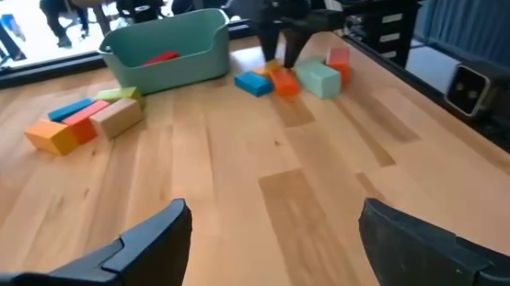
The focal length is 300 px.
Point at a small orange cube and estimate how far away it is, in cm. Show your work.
Position in the image: (286, 86)
Edges: (274, 86), (296, 78)
Apparent size = sqrt((296 - 274)^2 + (86 - 78)^2) = 23 px
Actual size ≈ 3.4 cm
Distance = focal length * actual size / apparent size = 300 * 3.4 / 23 = 44.3 cm
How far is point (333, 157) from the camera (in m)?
0.31
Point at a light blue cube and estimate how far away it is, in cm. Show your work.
Position in the image: (319, 77)
Edges: (311, 91), (324, 65)
Apparent size = sqrt((324 - 311)^2 + (91 - 65)^2) = 29 px
Actual size ≈ 3.9 cm
Distance = focal length * actual size / apparent size = 300 * 3.9 / 29 = 40.3 cm
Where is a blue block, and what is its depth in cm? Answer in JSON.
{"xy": [254, 83], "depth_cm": 43.8}
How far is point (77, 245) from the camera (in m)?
0.27
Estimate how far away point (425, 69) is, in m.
1.95
